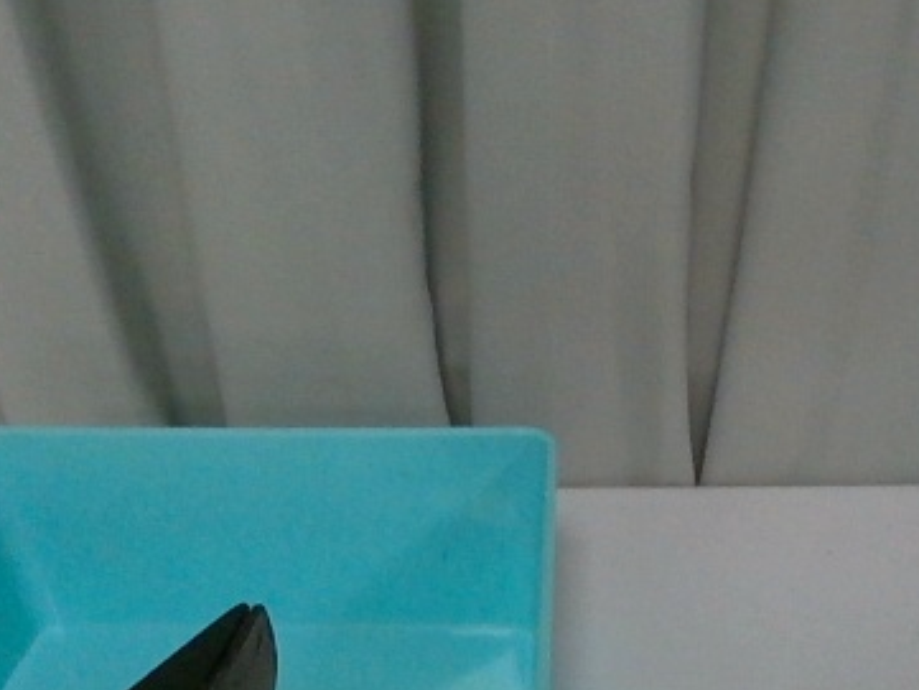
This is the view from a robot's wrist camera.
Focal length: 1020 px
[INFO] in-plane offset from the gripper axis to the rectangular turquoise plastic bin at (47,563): 0.234 m to the left; 0.208 m down
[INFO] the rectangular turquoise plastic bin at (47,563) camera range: 0.433 m
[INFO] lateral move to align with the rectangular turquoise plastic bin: 0.234 m to the left
